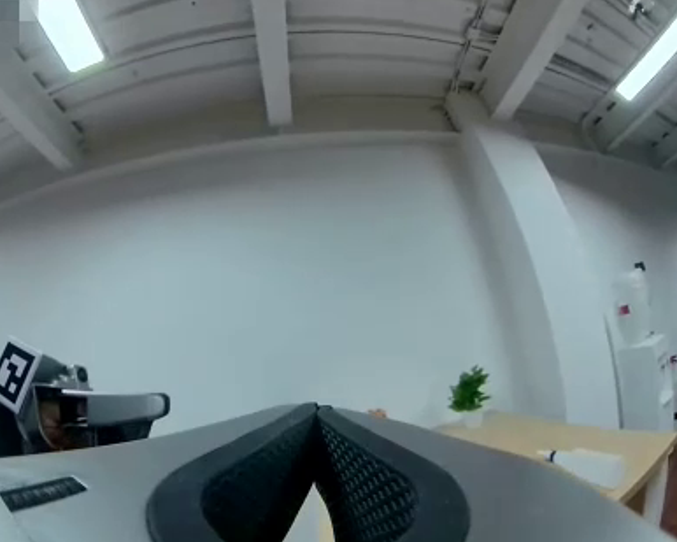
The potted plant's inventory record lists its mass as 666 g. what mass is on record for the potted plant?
The potted plant's recorded mass is 666 g.
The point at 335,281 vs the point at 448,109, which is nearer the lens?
the point at 335,281
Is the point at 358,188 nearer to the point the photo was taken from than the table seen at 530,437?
no
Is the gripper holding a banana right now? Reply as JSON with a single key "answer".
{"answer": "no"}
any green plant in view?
Yes, there is.
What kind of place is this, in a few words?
Indoor room with white walls
